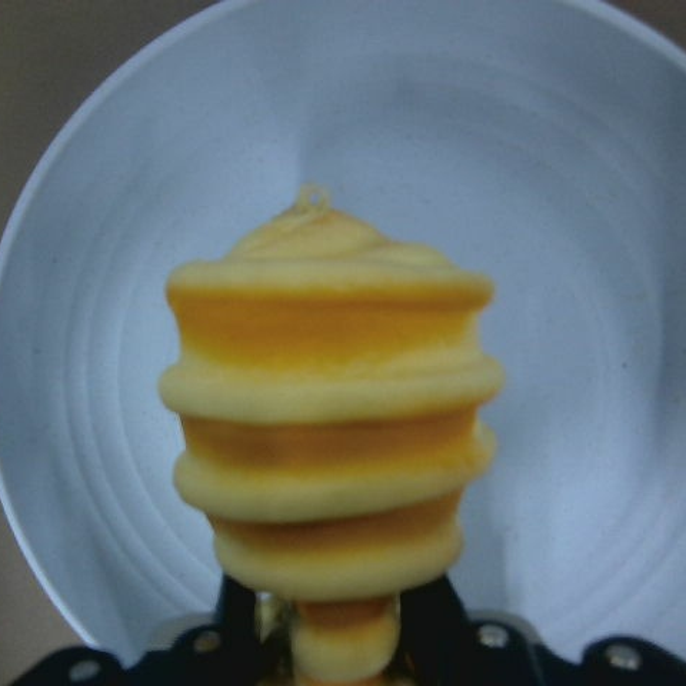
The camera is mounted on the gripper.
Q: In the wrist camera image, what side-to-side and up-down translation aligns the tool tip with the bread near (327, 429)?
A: 4 millimeters to the left; 49 millimeters up
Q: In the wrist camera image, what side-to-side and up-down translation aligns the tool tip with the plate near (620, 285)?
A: 75 millimeters to the right; 71 millimeters up
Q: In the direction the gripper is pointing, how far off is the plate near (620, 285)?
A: 18 millimeters
